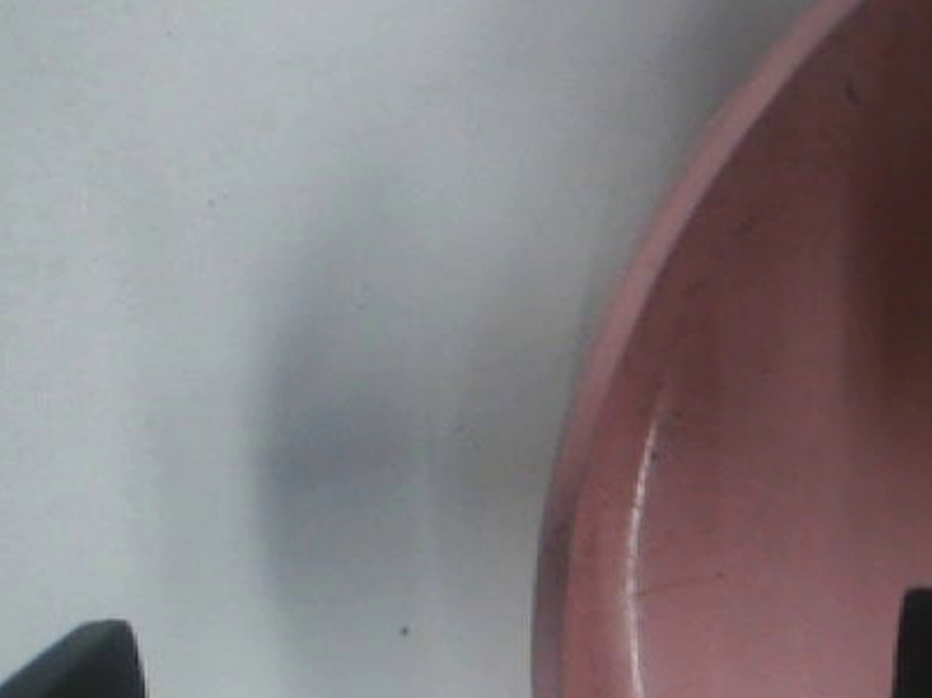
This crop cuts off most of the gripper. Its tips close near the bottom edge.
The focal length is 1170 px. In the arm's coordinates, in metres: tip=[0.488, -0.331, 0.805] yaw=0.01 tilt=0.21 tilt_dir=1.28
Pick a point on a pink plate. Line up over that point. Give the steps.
Pink plate: at (804, 454)
Going straight down, the gripper lands at: (473, 553)
Gap right in the image ≈ 0.045 m
Gap up in the image ≈ 0.016 m
Image right, in the arm's axes = (cos(yaw), sin(yaw)) = (cos(0.01), sin(0.01)) = (1.000, 0.010)
Image up, in the arm's axes = (-sin(yaw), cos(yaw)) = (-0.010, 1.000)
Move = gap right · image right + gap up · image up = 0.045 · (1.000, 0.010) + 0.016 · (-0.010, 1.000) = (0.045, 0.016) m
Goal = tip + move = (0.488, -0.331) + (0.045, 0.016) = (0.533, -0.315) m
Length of the move = √(0.045² + 0.016²) = 0.048 m
Already lined up (within 0.02 m)? 0.048 ≥ 0.02, so no
